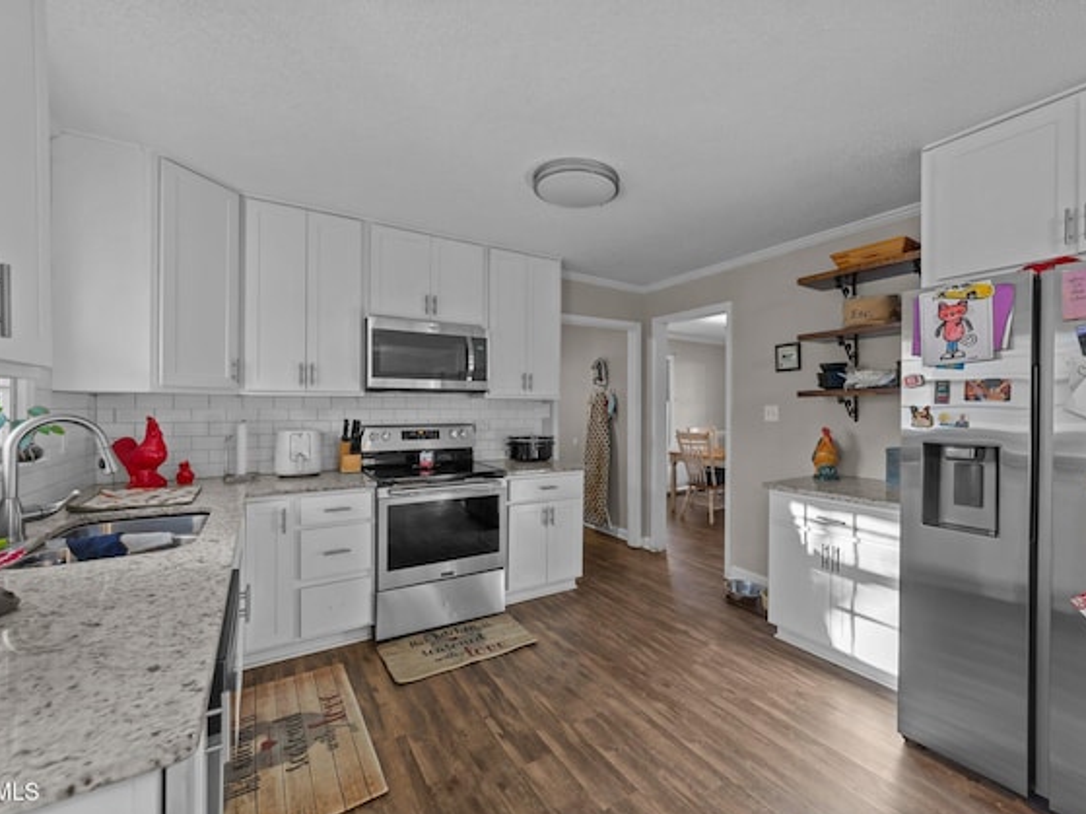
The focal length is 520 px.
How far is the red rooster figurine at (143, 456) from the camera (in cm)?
236.1
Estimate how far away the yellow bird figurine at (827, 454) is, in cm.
308.0
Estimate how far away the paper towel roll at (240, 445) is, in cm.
277.0
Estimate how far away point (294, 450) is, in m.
2.89
